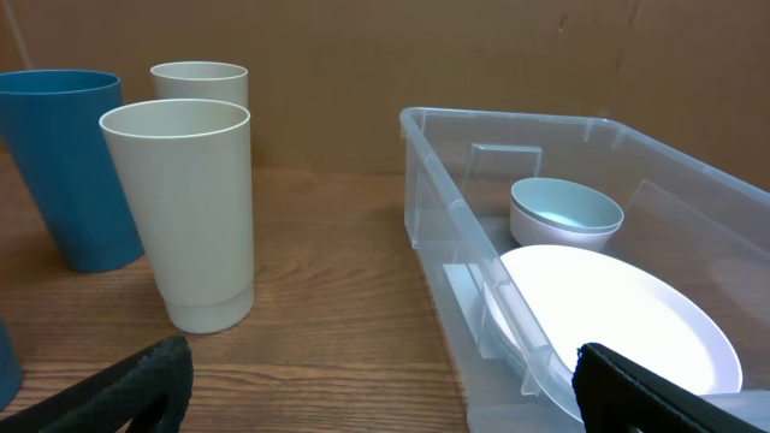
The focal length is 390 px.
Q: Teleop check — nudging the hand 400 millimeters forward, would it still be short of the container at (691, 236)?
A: no
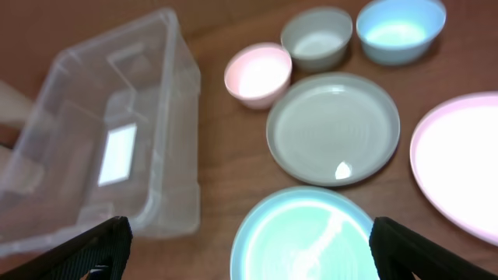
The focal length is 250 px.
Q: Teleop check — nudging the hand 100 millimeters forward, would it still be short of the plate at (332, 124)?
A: yes
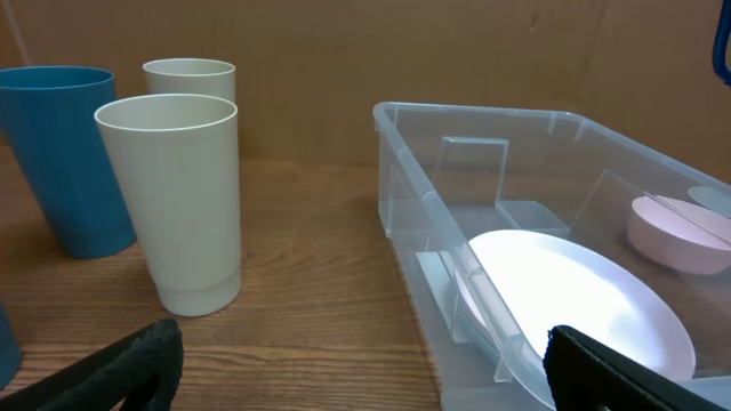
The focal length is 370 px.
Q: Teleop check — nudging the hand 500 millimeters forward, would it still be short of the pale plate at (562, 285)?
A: no
